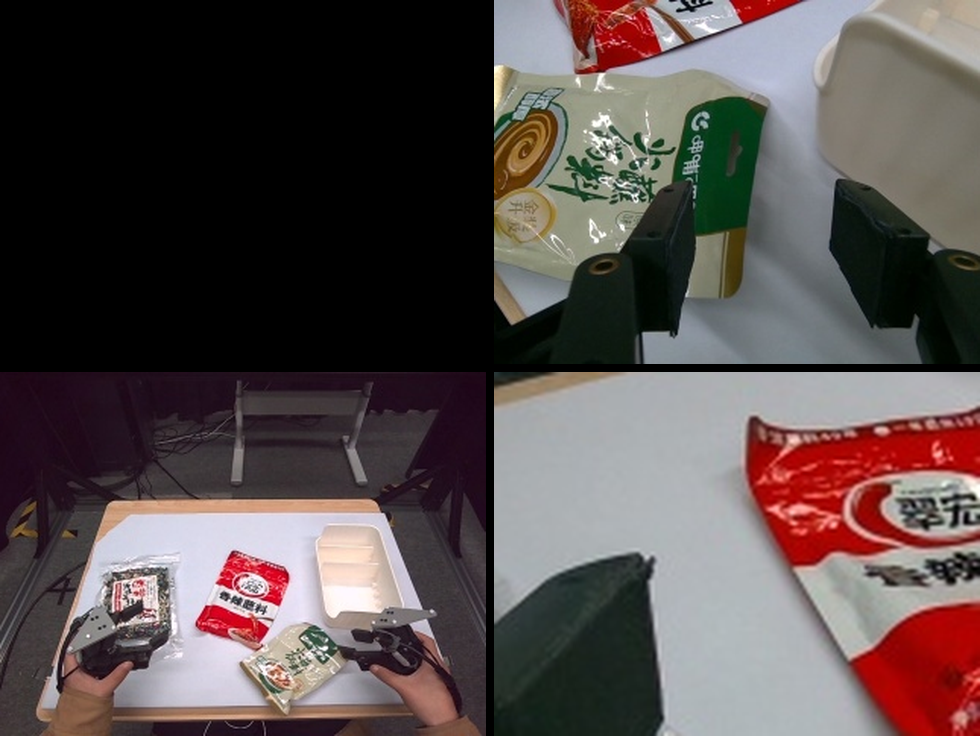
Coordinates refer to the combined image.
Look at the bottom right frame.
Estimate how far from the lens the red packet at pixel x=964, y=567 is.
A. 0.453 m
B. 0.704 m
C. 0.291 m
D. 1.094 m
C.
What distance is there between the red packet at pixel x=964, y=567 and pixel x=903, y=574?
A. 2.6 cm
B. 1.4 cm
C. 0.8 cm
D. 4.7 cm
A.
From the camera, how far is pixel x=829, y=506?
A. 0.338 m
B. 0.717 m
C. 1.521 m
A.
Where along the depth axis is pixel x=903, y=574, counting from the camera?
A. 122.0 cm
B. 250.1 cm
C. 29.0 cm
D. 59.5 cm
C.
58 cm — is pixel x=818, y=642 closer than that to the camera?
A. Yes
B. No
A.
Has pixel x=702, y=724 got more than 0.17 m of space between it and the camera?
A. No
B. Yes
B.
